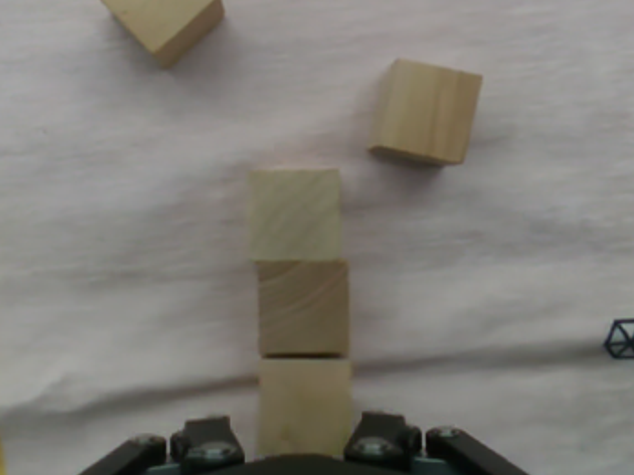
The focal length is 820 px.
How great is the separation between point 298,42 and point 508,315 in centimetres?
12.4

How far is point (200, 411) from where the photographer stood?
29.5 cm

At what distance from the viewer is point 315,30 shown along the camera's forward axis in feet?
0.965

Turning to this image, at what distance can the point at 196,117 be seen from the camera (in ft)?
0.961

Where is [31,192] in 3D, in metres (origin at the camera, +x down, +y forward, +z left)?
(-0.016, 0.291, 0.101)

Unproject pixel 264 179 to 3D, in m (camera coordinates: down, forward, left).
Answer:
(-0.019, 0.267, 0.017)

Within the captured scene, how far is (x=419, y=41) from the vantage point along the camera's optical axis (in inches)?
11.64

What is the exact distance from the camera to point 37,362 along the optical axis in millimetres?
291

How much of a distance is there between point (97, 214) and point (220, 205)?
0.043 metres

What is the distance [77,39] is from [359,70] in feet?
0.331

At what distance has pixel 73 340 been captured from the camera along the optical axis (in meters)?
0.292

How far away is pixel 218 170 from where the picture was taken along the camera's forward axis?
294 millimetres

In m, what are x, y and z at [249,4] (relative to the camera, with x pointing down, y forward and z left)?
(-0.084, 0.293, 0.024)

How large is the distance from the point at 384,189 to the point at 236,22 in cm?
8.0

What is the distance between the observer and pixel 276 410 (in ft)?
0.882

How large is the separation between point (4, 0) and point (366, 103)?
0.438 ft

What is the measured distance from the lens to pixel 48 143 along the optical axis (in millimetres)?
291

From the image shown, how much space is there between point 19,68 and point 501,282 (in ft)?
0.617
